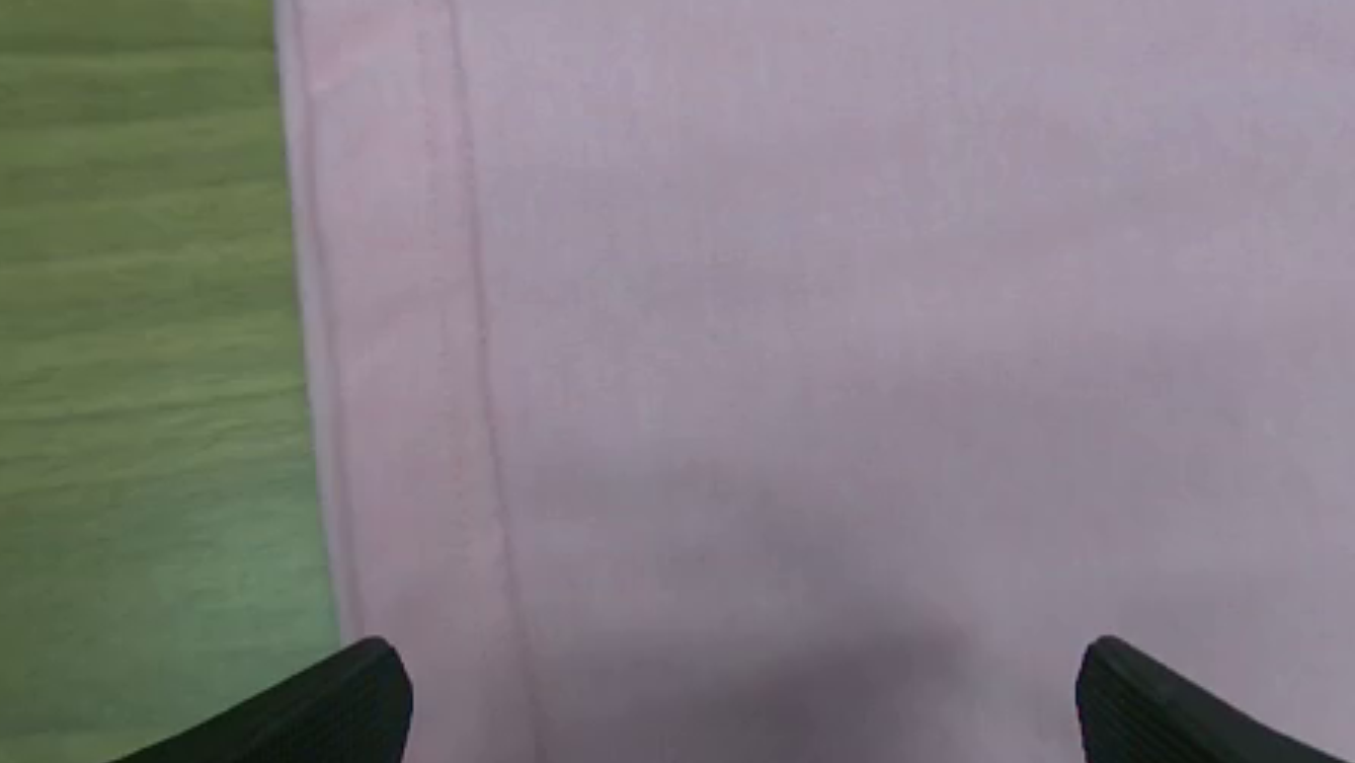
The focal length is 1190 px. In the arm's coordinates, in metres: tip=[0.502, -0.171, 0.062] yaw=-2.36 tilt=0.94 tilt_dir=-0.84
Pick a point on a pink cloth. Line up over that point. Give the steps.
Pink cloth: at (909, 232)
Where the gripper would land: (729, 656)
Offset right in the picture ≈ 0.028 m
Offset up in the picture ≈ 0.065 m
Picture right, in the arm's axes = (cos(yaw), sin(yaw)) = (cos(-2.36), sin(-2.36)) = (-0.710, -0.704)
Picture up, in the arm's axes = (-sin(yaw), cos(yaw)) = (0.704, -0.710)
Move = offset right × picture right + offset up × picture up = 0.028 × (-0.710, -0.704) + 0.065 × (0.704, -0.710) = (0.026, -0.066) m
Target = tip + move = (0.502, -0.171) + (0.026, -0.066) = (0.528, -0.237) m
Length of the move = √(0.026² + (-0.066)²) = 0.071 m
Lined up already (within 0.02 m)? 0.071 ≥ 0.02, so no
